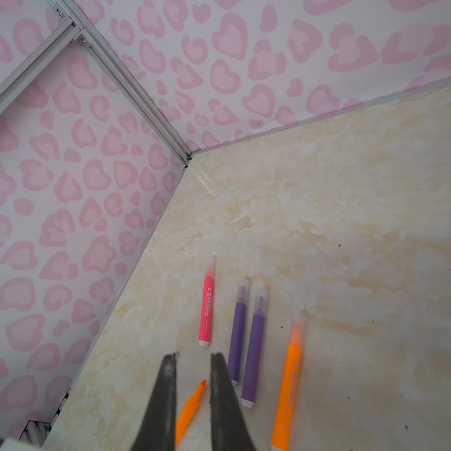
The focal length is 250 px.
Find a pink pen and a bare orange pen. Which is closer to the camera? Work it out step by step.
Pink pen: pixel (206, 309), depth ≈ 39.4 cm
Bare orange pen: pixel (194, 401), depth ≈ 32.9 cm
Comparison: 32.9 < 39.4
Closer to the camera: bare orange pen
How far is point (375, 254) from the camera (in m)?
0.297
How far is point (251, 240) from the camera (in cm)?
42.4
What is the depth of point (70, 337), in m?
0.600
